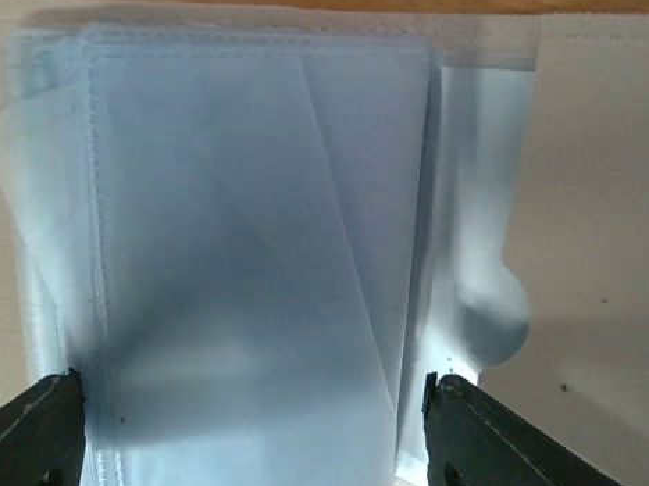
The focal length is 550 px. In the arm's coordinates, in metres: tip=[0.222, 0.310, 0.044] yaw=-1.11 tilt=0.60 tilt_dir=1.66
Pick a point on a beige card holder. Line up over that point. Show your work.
Beige card holder: at (602, 252)
Going straight down, the gripper lands at: (258, 399)
Offset right in the image ≈ 0.048 m
Offset up in the image ≈ 0.027 m
Image right, in the arm's axes = (cos(yaw), sin(yaw)) = (cos(-1.11), sin(-1.11)) = (0.445, -0.896)
Image up, in the arm's axes = (-sin(yaw), cos(yaw)) = (0.896, 0.445)
Move = offset right × image right + offset up × image up = 0.048 × (0.445, -0.896) + 0.027 × (0.896, 0.445) = (0.046, -0.031) m
New position = tip + move = (0.222, 0.310) + (0.046, -0.031) = (0.268, 0.279) m
Length of the move = √(0.046² + (-0.031)²) = 0.055 m
Lined up before moving (within 0.02 m)? 0.055 ≥ 0.02, so no
